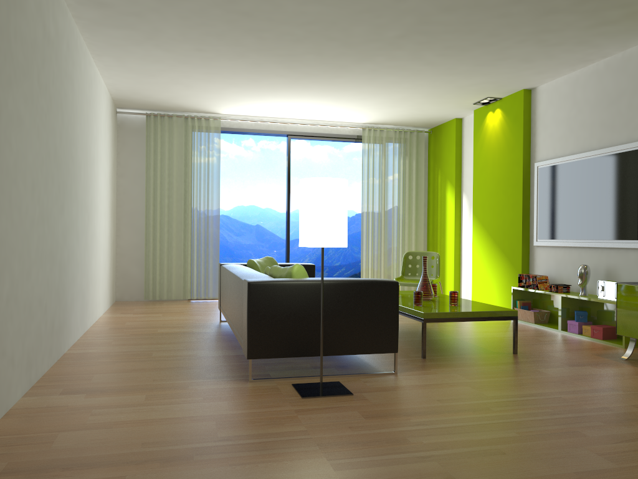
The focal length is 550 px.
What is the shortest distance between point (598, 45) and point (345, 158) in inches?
385

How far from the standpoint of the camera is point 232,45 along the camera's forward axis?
16.5 feet

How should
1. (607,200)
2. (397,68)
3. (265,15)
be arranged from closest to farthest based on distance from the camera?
(265,15) → (607,200) → (397,68)

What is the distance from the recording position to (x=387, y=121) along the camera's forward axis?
8.20m

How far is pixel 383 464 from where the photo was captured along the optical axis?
220 centimetres

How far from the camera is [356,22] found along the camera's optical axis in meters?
4.44

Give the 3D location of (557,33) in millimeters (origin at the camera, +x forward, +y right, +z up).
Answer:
(4631, 2002, 1726)

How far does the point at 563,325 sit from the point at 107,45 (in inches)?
199

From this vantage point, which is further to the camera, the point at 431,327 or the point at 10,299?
the point at 431,327

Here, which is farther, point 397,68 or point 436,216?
point 436,216

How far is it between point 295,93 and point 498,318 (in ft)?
12.2

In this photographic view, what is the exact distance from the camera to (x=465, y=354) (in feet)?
14.2

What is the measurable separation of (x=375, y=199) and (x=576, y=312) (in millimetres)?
3782

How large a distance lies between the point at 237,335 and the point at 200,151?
4.35 meters

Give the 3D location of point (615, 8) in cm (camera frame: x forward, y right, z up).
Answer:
(412, 222, 172)

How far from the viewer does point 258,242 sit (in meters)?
14.3

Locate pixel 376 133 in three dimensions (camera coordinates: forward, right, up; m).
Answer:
(8.42, 0.88, 1.61)

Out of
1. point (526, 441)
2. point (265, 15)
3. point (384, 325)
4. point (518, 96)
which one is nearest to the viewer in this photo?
point (526, 441)

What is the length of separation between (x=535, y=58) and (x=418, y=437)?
4154mm

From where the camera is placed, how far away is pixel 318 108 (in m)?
7.42

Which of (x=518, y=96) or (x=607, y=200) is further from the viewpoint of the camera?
(x=518, y=96)

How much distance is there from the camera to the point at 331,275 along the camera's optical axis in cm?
1453

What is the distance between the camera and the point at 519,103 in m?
6.42
